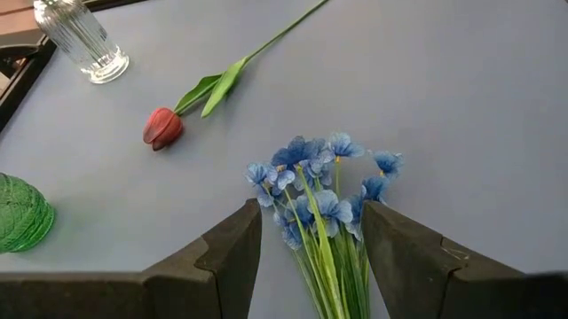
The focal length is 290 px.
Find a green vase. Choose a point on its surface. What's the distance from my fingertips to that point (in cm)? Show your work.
Where the fingertips would meet: pixel (313, 212), depth ≈ 11.0 cm
Green vase: pixel (27, 211), depth ≈ 26.7 cm
Ahead = object depth − fingertip depth = 26.7 − 11.0 = 15.7 cm
Right of the fingertips ≈ -25.4 cm
Down from the fingertips ≈ 2.7 cm
Distance = √(ahead² + right² + down²) = √(15.7² + (-25.4)² + 2.7²) = 30.0 cm
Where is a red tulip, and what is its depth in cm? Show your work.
Location: (164, 125)
Edges: (147, 143), (176, 114)
Span in the image = √((176 − 147)² + (143 − 114)²) = 41 px
True span ≈ 4.3 cm
Depth = focal length × true span ÷ span in the image = 290 × 4.3 ÷ 41 = 30.4 cm
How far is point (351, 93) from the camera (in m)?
0.305
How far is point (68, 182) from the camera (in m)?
0.324
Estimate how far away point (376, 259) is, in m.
0.092
